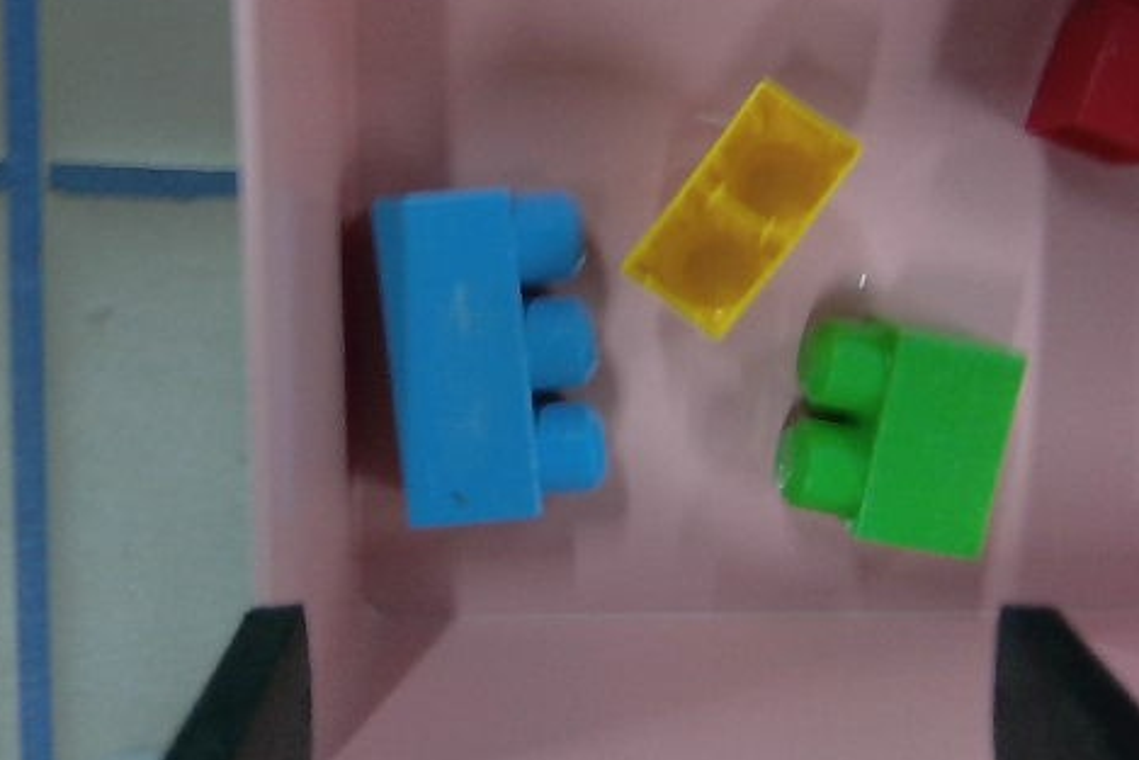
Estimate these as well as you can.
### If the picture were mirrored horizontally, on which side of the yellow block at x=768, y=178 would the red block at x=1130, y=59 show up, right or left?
left

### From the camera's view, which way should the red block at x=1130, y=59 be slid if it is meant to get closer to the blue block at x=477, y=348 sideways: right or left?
left

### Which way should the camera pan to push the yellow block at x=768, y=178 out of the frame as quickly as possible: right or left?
left

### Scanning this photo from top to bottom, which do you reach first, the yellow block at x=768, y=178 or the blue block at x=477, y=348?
the yellow block

